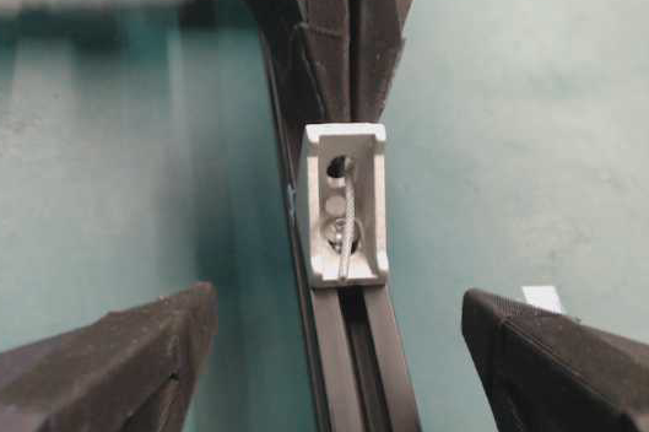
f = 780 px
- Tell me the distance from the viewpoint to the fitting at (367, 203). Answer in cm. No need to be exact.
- Roughly 19 cm.
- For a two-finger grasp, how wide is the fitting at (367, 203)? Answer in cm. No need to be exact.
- 2 cm wide.
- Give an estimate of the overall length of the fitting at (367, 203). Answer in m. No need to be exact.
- around 0.04 m
